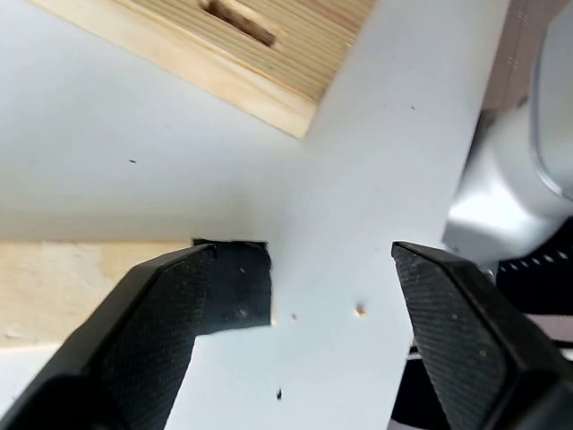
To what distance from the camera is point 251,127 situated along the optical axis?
147mm

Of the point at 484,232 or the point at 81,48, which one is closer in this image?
the point at 81,48

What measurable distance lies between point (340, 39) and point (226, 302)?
0.148 meters

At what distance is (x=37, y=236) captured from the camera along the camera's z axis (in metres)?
0.105

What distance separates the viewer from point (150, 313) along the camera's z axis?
61mm

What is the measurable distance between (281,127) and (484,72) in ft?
0.635

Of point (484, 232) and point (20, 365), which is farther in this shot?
point (484, 232)

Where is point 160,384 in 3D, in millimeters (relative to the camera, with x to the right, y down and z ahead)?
(-32, 37, 66)

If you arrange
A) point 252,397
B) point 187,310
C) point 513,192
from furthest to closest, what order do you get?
point 513,192 > point 252,397 > point 187,310

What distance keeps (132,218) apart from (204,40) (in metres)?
0.087

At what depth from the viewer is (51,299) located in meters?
0.100

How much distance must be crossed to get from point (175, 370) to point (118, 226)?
0.071 meters

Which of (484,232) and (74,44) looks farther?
(484,232)

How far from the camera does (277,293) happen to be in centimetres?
12.4

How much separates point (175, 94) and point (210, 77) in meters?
0.022

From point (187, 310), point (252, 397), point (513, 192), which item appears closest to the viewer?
point (187, 310)

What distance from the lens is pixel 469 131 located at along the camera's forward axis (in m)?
0.200

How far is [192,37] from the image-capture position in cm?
12.4

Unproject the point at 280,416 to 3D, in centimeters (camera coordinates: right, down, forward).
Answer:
(-0.6, 7.4, 11.1)

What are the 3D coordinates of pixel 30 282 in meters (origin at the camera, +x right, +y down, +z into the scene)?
(-0.098, 0.018, 0.100)

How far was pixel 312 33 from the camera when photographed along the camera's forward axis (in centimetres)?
14.4

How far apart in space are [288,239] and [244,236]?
0.021 m

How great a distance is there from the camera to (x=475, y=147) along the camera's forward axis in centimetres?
19.9
